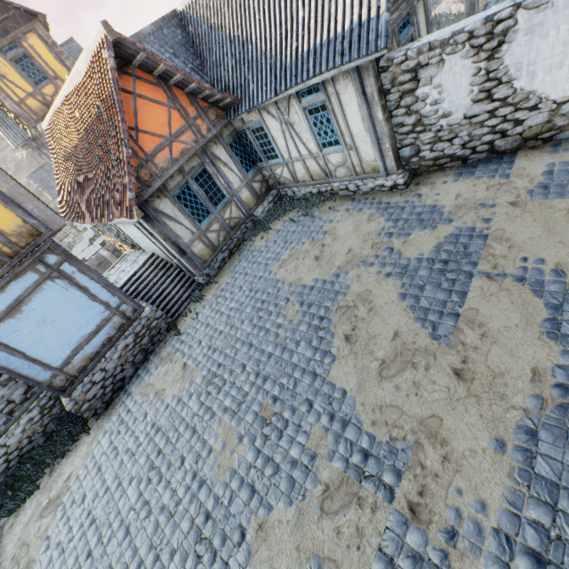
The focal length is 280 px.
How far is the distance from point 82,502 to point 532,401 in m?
8.96

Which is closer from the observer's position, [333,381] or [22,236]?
[333,381]

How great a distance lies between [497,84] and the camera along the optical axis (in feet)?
19.8

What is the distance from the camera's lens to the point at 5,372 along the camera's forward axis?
666 centimetres

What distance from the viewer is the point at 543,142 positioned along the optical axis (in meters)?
6.60

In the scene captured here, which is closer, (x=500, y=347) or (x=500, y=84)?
(x=500, y=347)

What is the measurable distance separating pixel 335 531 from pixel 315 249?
6168 mm

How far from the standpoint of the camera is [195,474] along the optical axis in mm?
5523

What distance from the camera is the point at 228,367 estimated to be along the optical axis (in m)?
6.89

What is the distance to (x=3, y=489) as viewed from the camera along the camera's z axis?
7.71 meters

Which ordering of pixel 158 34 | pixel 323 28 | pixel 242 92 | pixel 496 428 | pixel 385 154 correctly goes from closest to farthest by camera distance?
pixel 496 428 → pixel 323 28 → pixel 385 154 → pixel 242 92 → pixel 158 34

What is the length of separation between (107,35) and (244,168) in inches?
199

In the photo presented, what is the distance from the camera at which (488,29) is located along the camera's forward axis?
17.9ft

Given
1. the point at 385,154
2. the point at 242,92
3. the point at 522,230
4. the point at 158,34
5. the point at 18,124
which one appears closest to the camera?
the point at 522,230

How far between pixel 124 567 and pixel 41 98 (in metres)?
20.4

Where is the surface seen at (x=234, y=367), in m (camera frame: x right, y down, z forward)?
(-1.20, 1.99, 6.81)

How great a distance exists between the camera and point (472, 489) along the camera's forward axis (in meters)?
3.56

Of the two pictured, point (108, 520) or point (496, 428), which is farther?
point (108, 520)

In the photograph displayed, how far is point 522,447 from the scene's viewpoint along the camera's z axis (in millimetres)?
3588

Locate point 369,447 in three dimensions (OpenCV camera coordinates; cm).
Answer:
(131, 252, 439)

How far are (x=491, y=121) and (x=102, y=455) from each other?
12271 millimetres

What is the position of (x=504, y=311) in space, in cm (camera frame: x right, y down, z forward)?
(364, 45, 470)

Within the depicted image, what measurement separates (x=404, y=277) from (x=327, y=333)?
2.03 m
